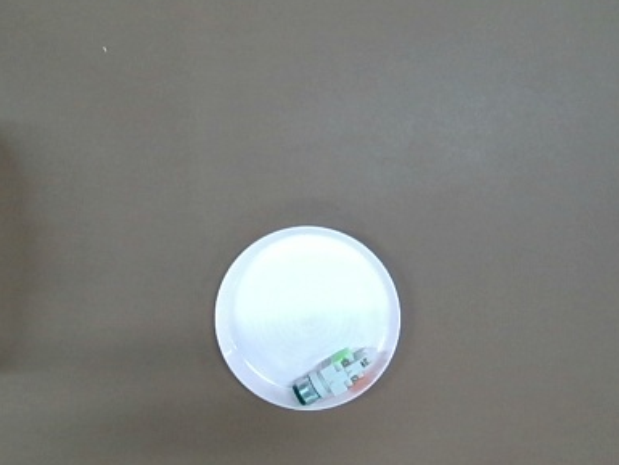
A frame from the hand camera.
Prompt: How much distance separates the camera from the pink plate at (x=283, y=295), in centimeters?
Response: approximately 63.2 centimeters

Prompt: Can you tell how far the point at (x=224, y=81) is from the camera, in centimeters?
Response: approximately 63.1 centimeters

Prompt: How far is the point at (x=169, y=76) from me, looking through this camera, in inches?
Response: approximately 24.9 inches

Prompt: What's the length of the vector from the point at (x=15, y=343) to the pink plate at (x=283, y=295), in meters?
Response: approximately 0.283 meters

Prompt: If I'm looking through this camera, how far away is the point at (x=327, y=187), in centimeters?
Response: approximately 62.9 centimeters

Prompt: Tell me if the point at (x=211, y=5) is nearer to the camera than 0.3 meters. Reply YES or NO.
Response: NO

